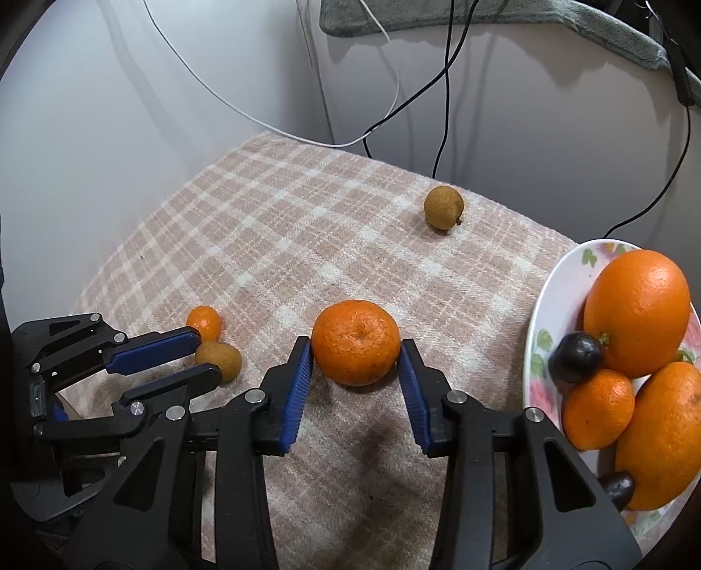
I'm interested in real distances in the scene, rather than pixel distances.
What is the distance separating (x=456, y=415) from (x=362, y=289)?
10.0cm

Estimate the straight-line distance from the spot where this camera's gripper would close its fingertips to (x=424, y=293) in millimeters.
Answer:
53

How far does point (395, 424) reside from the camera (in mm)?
113

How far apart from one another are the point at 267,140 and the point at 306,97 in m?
0.139

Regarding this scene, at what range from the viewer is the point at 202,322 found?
0.145 m

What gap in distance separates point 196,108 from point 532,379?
401mm

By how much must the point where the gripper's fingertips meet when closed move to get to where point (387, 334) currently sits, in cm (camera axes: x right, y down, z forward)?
(1.3, -1.3, -2.0)

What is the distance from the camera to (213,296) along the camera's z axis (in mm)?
173

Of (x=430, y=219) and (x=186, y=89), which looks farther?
(x=186, y=89)

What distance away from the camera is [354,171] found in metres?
0.229

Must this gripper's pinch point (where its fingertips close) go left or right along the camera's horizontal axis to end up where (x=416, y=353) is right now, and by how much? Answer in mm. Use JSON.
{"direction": "right", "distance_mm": 25}

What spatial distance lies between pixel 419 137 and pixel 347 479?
0.400m

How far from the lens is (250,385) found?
0.437 feet

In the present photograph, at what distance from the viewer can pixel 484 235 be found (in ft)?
0.554

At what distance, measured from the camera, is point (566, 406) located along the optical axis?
3.22 inches

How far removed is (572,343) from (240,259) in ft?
0.682

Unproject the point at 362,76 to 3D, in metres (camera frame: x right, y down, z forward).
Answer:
(0.015, -0.293, 0.316)

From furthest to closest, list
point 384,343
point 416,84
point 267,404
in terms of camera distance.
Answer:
point 416,84
point 384,343
point 267,404

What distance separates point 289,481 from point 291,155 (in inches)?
11.37

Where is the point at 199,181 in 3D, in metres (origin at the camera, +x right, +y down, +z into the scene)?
(-0.187, -0.116, 0.277)

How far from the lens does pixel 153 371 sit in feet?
0.463

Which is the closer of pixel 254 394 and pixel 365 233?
pixel 254 394

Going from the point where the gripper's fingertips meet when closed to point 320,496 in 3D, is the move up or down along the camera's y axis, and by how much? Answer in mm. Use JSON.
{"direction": "down", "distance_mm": 66}

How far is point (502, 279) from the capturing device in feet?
0.484

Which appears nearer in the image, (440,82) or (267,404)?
(267,404)

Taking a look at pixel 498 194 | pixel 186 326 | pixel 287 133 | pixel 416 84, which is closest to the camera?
pixel 186 326

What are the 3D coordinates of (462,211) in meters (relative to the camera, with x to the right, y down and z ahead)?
(0.081, -0.048, 0.185)
